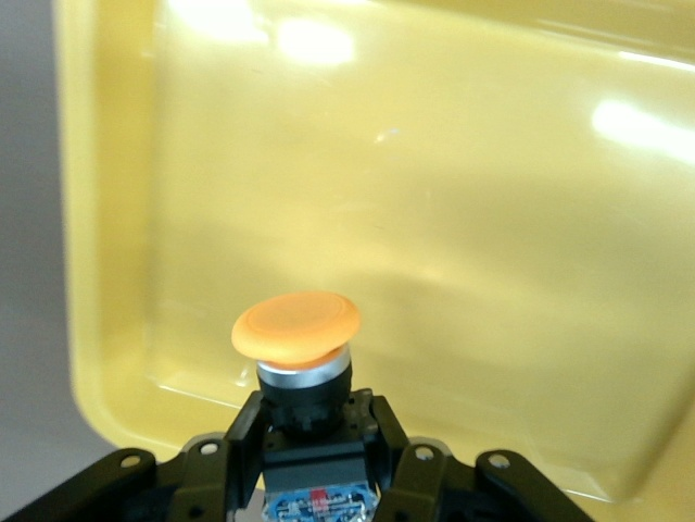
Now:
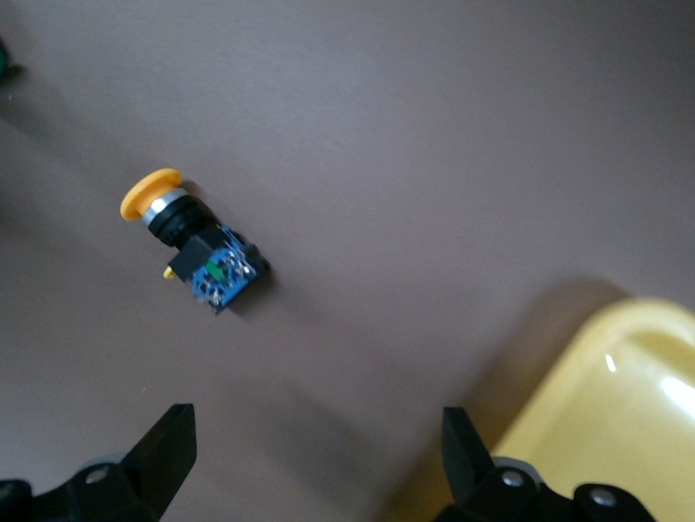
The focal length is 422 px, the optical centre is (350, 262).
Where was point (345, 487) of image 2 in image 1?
[36, 283]
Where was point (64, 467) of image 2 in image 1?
out of view
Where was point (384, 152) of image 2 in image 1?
out of view
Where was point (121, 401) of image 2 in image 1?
out of view
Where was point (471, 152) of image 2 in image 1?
out of view
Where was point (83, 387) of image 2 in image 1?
out of view
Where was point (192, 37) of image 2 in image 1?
out of view
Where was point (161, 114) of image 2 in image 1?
out of view
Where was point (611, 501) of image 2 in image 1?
on the gripper
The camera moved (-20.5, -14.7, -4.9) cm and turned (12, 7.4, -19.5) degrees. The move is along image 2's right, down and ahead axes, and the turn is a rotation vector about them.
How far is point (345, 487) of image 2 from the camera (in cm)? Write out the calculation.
Same point in image 1: (36, 283)
Lens distortion: small
With the camera's turn undone = (36, 283) rotated by (-12, -7.4, 19.5) degrees = (-63, 249)
Disparity in x = -63 − 345 = -408 px
Pixels from centre = -63 − 350 = -413 px
Depth = (focal length × move right − pixels from centre × move ahead) ÷ disparity = (422 × (-20.5) − (-413) × (-4.9)) ÷ (-408) = (-8651 − 2023.7) ÷ (-408) = -10674.7 ÷ (-408) = 26.2 cm
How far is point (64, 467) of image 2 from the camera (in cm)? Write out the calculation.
Same point in image 1: out of view, so can't triangulate
Estimated depth ≈ 27.2 cm
